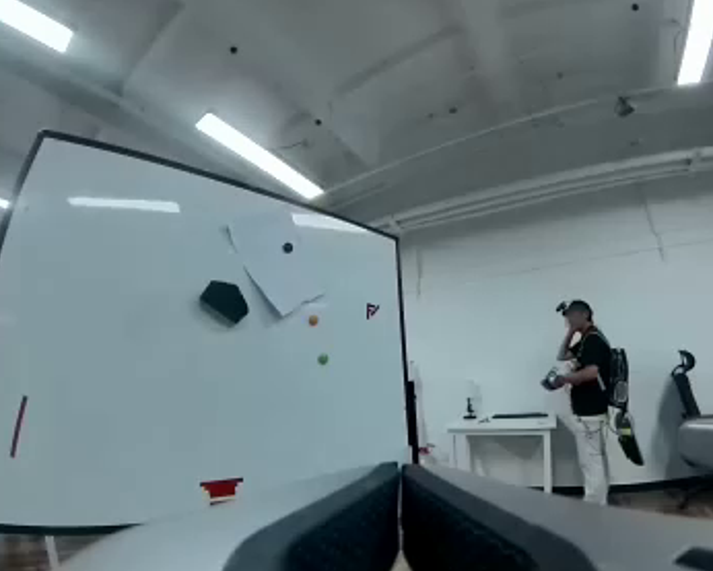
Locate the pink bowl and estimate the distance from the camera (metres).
No pink bowl in view
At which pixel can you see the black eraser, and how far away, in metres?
(225,301), 0.77 m
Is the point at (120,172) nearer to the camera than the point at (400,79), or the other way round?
The point at (120,172)
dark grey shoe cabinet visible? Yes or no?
No
